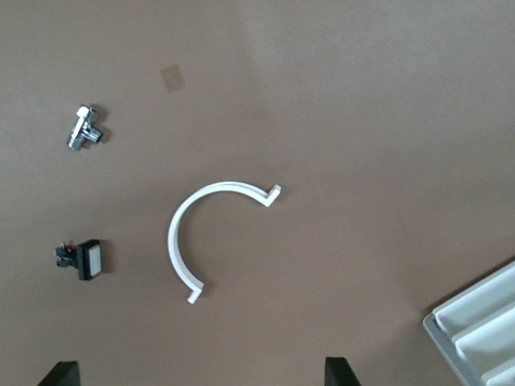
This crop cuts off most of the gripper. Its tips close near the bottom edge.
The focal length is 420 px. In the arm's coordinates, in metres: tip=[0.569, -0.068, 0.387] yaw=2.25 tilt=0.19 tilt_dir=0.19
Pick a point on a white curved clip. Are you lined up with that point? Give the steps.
White curved clip: at (254, 193)
Spot straight below the gripper: (248, 184)
Gap right in the picture ≈ 0.008 m
Gap up in the picture ≈ -0.008 m
Picture right, in the arm's axes = (cos(yaw), sin(yaw)) = (cos(2.25), sin(2.25)) = (-0.628, 0.778)
Picture up, in the arm's axes = (-sin(yaw), cos(yaw)) = (-0.778, -0.628)
Move = gap right * picture right + gap up * picture up = 0.008 * (-0.628, 0.778) + (-0.008) * (-0.778, -0.628) = (0.001, 0.011) m
Target = tip + move = (0.569, -0.068) + (0.001, 0.011) = (0.570, -0.057) m
Distance to move = sqrt(0.001^2 + 0.011^2) = 0.011 m
Lined up (within 0.02 m)? 0.011 < 0.02, so yes
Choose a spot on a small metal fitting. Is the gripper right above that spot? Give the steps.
Small metal fitting: at (83, 130)
Spot straight below the gripper: (248, 184)
Gap right in the picture ≈ -0.211 m
Gap up in the picture ≈ 0.073 m
Picture right, in the arm's axes = (cos(yaw), sin(yaw)) = (cos(2.25), sin(2.25)) = (-0.628, 0.778)
Picture up, in the arm's axes = (-sin(yaw), cos(yaw)) = (-0.778, -0.628)
Move = gap right * picture right + gap up * picture up = -0.211 * (-0.628, 0.778) + 0.073 * (-0.778, -0.628) = (0.076, -0.210) m
Target = tip + move = (0.569, -0.068) + (0.076, -0.210) = (0.645, -0.278) m
Distance to move = sqrt(0.076^2 + (-0.210)^2) = 0.223 m
Lined up (within 0.02 m)? 0.223 >= 0.02, so no
